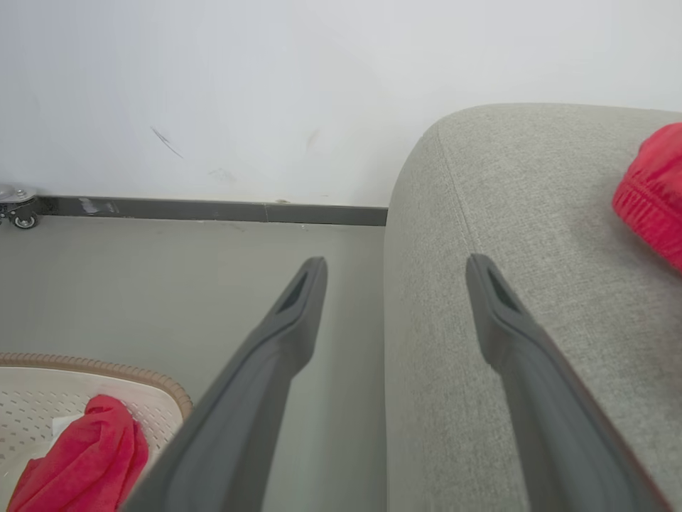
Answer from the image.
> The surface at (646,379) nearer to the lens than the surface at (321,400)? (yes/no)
Yes.
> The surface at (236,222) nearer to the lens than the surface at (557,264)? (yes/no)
No.
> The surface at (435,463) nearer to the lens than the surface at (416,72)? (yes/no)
Yes.
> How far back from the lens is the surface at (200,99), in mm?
It's about 642 millimetres away.
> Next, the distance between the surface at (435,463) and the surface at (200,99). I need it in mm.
About 669 millimetres apart.
